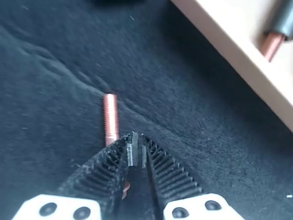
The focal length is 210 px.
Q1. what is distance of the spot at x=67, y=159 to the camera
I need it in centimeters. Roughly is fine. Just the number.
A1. 16

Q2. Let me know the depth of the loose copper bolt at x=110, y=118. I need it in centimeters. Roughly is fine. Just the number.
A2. 15

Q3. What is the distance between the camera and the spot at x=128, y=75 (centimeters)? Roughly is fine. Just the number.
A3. 15

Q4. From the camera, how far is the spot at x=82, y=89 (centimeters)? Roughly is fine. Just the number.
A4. 15

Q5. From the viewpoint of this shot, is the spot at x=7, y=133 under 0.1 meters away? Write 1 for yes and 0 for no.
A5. 0

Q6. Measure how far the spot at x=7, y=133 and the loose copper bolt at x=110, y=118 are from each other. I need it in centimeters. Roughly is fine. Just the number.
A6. 8

